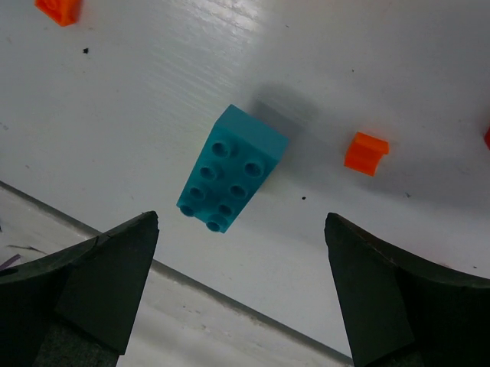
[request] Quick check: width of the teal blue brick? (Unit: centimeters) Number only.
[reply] 3.0
